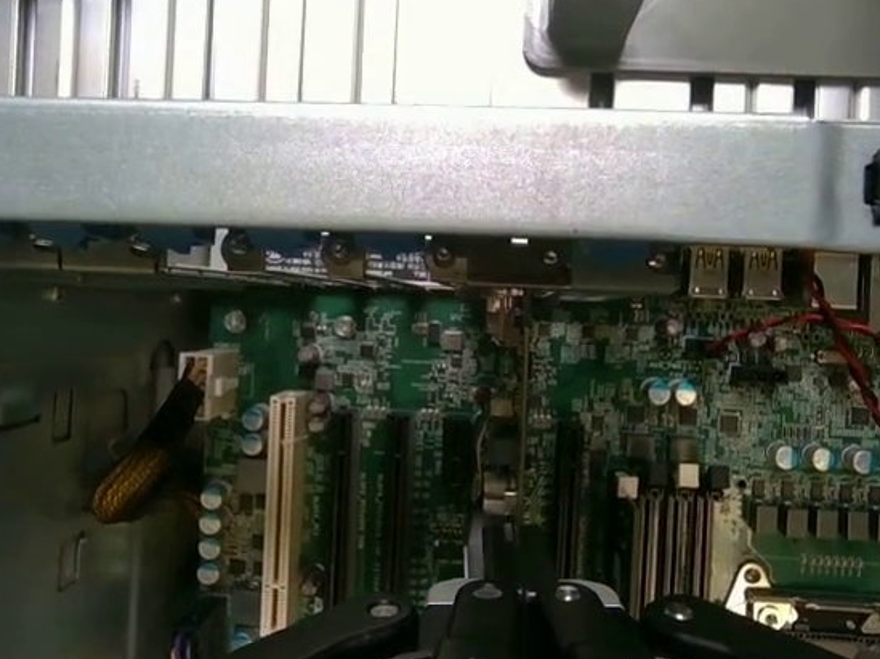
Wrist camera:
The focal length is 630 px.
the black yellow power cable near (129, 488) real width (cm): 1.1
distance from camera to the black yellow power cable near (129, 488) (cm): 17.0
